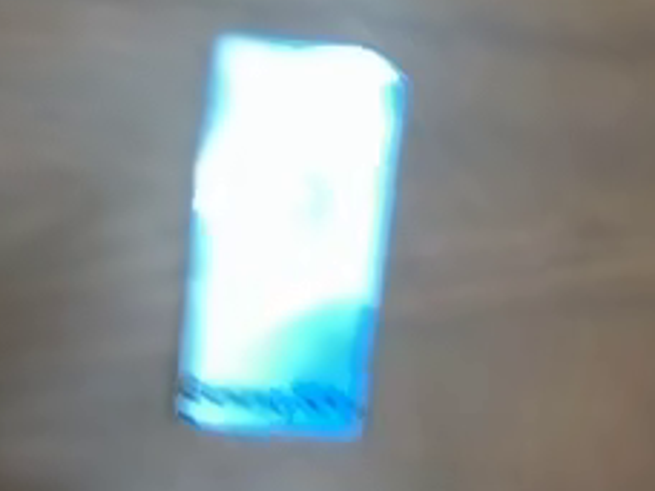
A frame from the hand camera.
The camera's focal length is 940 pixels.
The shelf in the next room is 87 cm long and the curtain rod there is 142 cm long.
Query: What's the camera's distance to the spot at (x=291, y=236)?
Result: 39.3 centimetres
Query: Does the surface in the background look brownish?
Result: Yes, the background is a blurry brownish-grey.
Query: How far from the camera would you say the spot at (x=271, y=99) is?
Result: 38.9 centimetres
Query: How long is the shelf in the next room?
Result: 87 cm
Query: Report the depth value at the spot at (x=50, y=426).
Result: 37.5 centimetres
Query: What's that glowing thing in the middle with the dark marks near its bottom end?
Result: It's a bright, roughly rectangular white and blue object, but it's too washed out to say exactly what it is.
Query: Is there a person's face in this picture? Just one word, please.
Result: No
